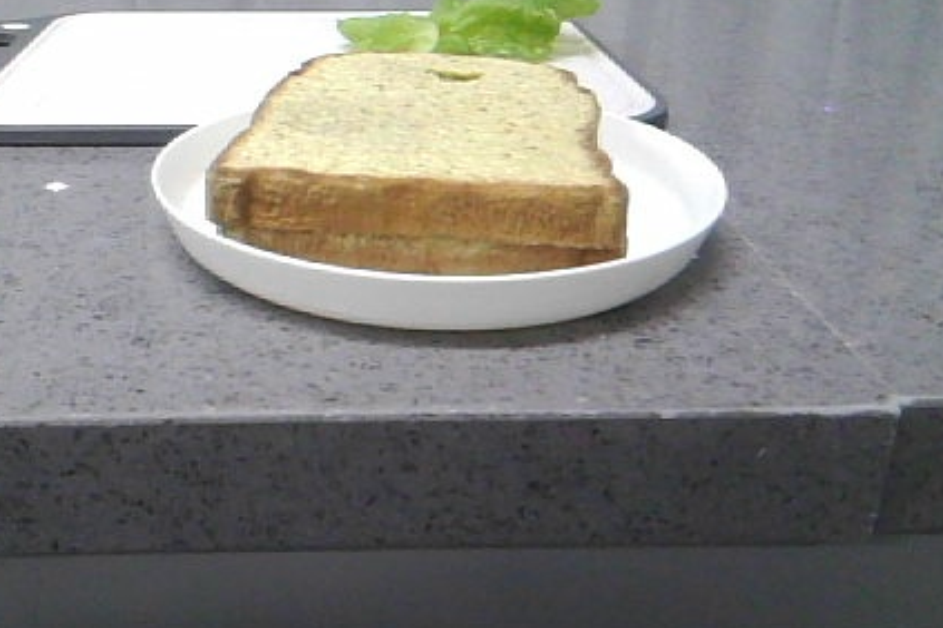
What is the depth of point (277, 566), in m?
0.30
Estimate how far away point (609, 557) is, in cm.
30.6
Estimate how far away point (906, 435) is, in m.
0.27
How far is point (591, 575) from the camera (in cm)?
30.7
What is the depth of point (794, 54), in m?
0.91
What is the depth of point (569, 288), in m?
0.28
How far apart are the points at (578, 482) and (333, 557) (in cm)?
7.4
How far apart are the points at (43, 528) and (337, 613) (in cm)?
8.9
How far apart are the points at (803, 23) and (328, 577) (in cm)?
76.6
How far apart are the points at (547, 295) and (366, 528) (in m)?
0.07
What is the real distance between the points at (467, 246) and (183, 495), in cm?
10.4
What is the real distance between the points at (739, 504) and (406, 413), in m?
0.09
